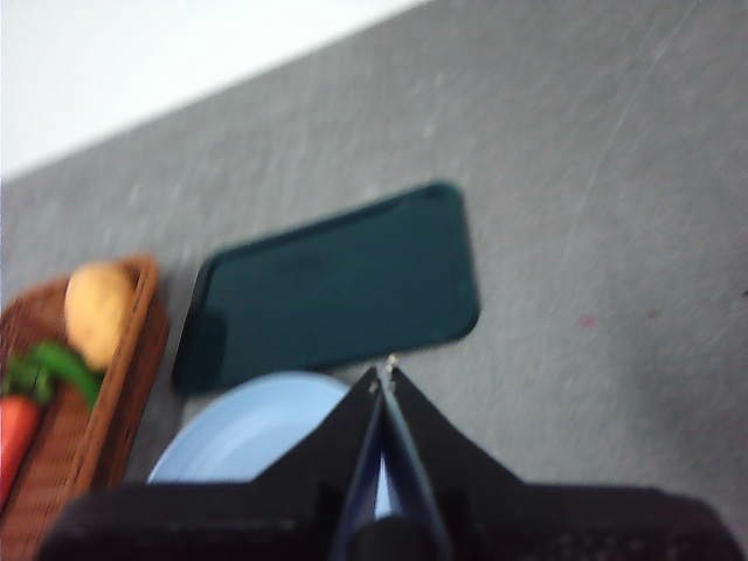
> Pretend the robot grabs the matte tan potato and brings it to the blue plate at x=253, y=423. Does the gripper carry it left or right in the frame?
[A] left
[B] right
B
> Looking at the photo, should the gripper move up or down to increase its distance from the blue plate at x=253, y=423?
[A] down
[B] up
B
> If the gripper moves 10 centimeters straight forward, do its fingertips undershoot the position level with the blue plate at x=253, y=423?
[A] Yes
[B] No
A
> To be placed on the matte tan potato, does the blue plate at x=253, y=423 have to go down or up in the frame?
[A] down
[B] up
B
